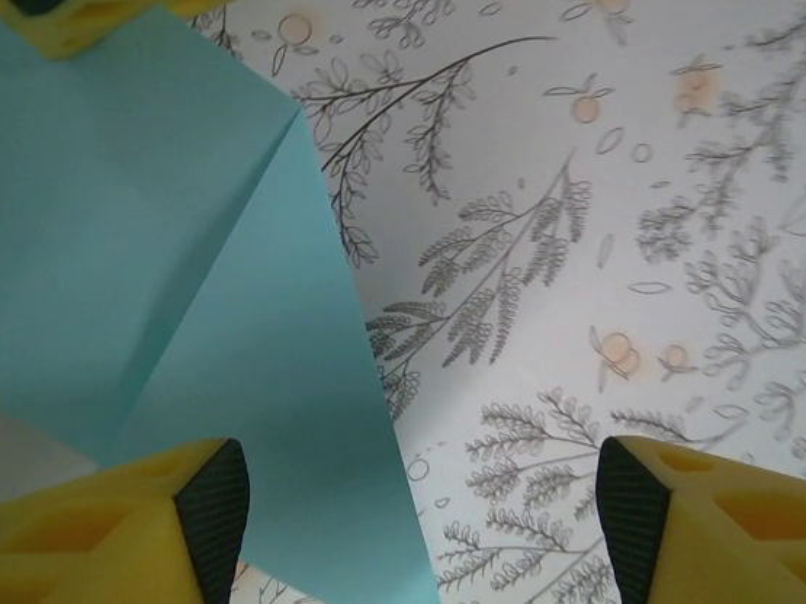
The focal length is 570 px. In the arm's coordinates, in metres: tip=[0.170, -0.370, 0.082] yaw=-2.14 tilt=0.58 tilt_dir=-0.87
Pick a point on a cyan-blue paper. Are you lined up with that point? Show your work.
Cyan-blue paper: pixel (143, 254)
Where the gripper would land: (400, 434)
Offset right in the picture ≈ -0.050 m
Offset up in the picture ≈ 0.036 m
Picture right, in the arm's axes = (cos(yaw), sin(yaw)) = (cos(-2.14), sin(-2.14)) = (-0.539, -0.842)
Picture up, in the arm's axes = (-sin(yaw), cos(yaw)) = (0.842, -0.539)
Move = offset right × picture right + offset up × picture up = -0.050 × (-0.539, -0.842) + 0.036 × (0.842, -0.539) = (0.057, 0.023) m
New position = tip + move = (0.170, -0.370) + (0.057, 0.023) = (0.227, -0.347) m
Length of the move = √(0.057² + 0.023²) = 0.061 m
Lined up (within 0.02 m)? 0.061 ≥ 0.02, so no
